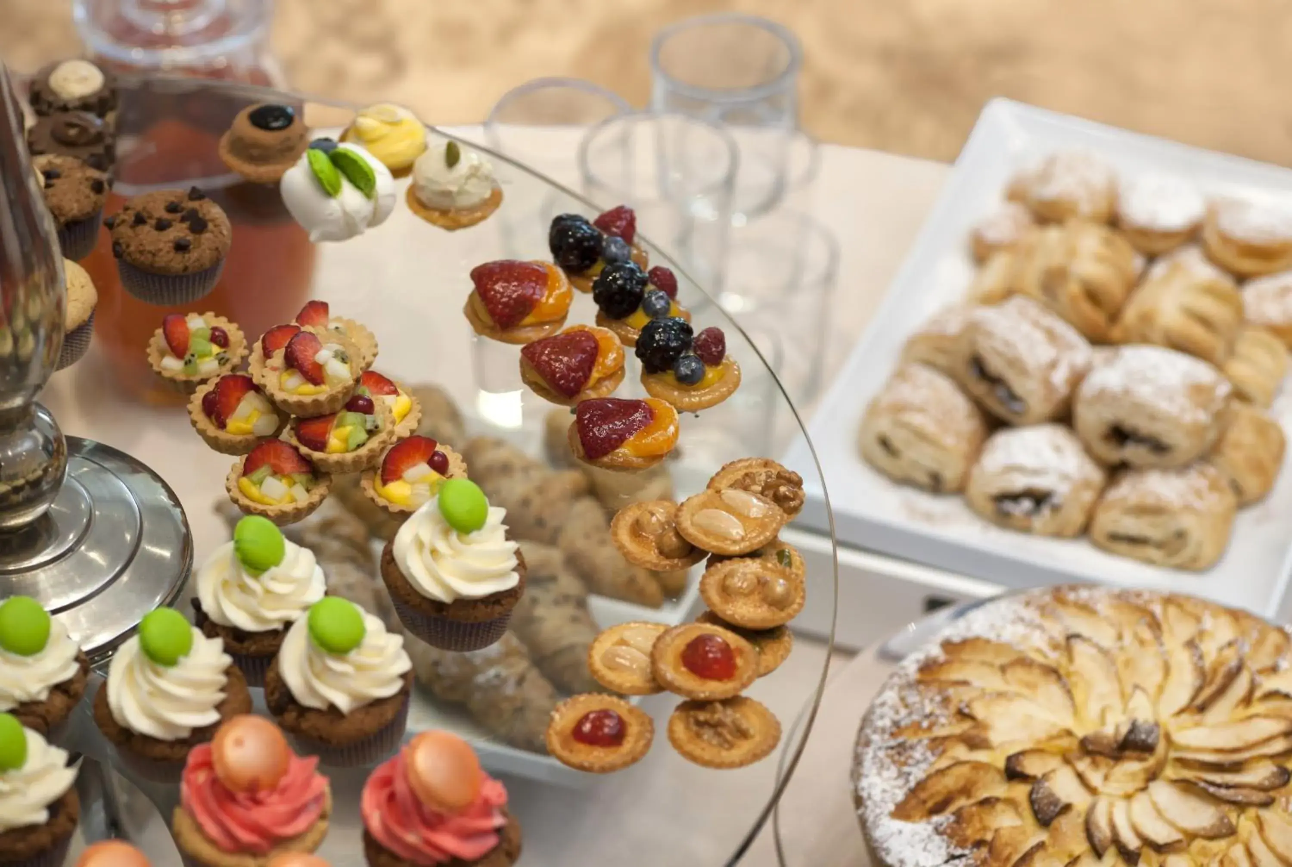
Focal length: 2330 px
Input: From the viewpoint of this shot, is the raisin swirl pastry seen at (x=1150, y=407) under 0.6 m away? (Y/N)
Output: N
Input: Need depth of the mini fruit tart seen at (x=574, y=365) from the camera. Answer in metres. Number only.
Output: 0.898
